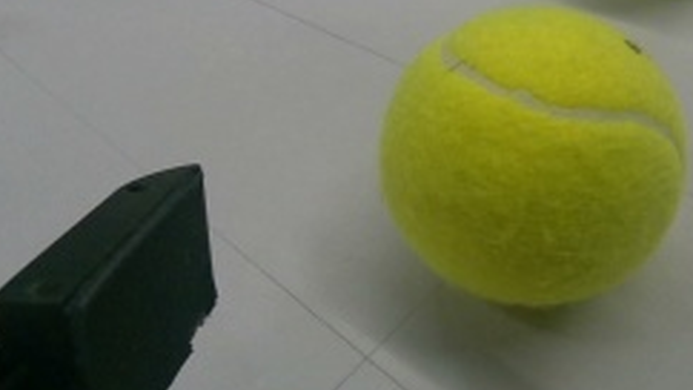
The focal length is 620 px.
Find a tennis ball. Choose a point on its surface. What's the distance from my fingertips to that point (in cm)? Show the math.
Where the fingertips would meet: pixel (454, 205), depth ≈ 11.2 cm
Tennis ball: pixel (534, 127), depth ≈ 11.2 cm
Ahead = object depth - fingertip depth = 11.2 - 11.2 = 0.0 cm
Right of the fingertips ≈ 1.4 cm
Down from the fingertips ≈ -1.4 cm
Straight-line distance = sqrt(ahead^2 + right^2 + down^2) = sqrt(0.0^2 + 1.4^2 + (-1.4)^2) = 2.0 cm
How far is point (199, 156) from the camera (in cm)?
20.7
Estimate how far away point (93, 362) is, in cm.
6.4
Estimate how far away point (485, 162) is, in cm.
11.5
